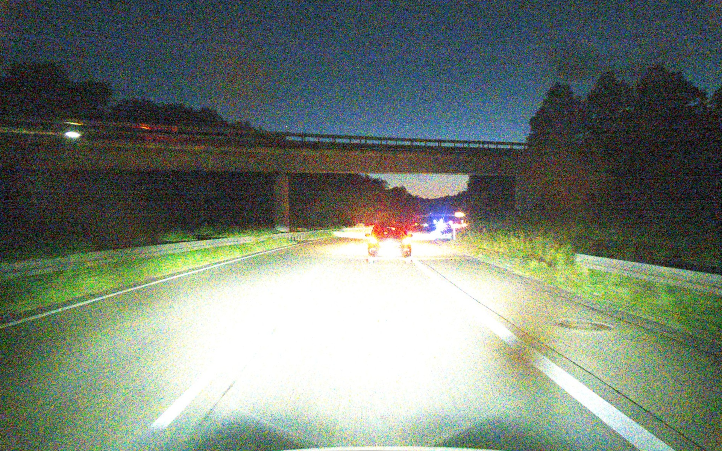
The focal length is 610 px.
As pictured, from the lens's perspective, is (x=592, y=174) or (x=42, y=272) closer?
(x=42, y=272)

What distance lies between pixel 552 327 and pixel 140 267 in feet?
34.8

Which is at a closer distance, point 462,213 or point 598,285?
point 598,285

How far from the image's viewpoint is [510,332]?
862 centimetres

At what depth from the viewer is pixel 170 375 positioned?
600 cm

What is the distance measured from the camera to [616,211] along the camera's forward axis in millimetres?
29231

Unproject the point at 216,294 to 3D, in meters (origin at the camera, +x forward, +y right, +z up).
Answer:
(12.70, -3.14, -1.44)

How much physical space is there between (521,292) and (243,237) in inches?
732

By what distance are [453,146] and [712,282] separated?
41.2 meters

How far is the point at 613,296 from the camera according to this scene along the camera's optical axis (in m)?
12.3

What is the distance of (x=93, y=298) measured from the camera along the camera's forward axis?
459 inches

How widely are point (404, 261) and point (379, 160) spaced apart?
2530cm

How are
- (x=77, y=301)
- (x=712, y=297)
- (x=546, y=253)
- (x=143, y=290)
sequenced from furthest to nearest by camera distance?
(x=546, y=253) > (x=143, y=290) > (x=77, y=301) > (x=712, y=297)

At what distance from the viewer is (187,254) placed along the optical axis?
20273 mm

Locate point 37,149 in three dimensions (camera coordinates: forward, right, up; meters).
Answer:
(34.02, -18.47, 3.89)

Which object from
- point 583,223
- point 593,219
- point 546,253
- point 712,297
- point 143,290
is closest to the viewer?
point 712,297

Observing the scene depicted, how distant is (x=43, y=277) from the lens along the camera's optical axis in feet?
38.1

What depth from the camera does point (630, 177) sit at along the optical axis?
96.7 feet

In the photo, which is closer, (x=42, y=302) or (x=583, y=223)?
(x=42, y=302)

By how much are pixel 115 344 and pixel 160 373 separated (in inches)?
66.4

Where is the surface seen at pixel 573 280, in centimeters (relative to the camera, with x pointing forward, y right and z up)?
(1521, 518, -140)

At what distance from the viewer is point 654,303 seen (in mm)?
10734

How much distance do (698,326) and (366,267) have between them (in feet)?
41.1
